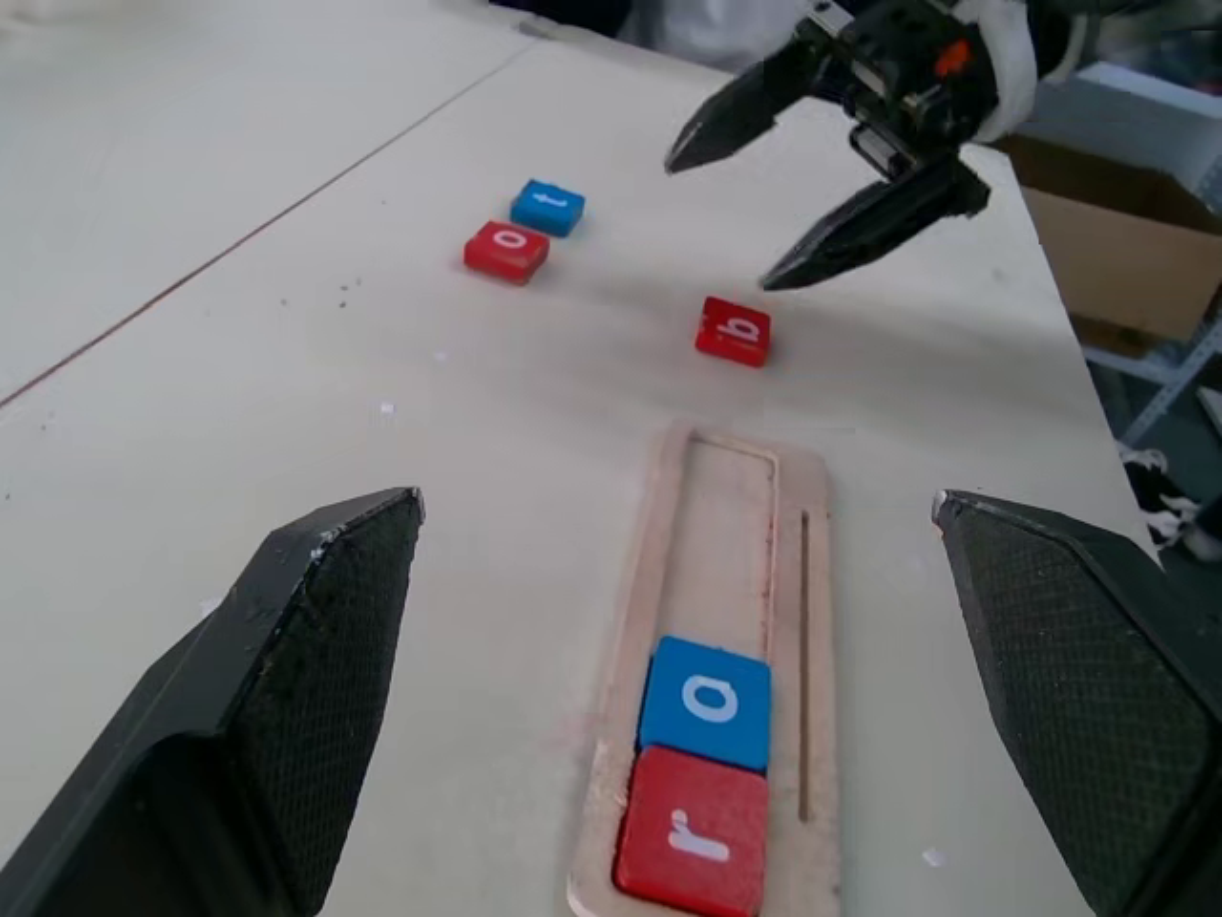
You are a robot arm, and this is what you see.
[INFO] the blue block seen at (x=707, y=696) - width: 31 millimetres
[INFO] the blue block seen at (x=707, y=696) camera range: 190 millimetres
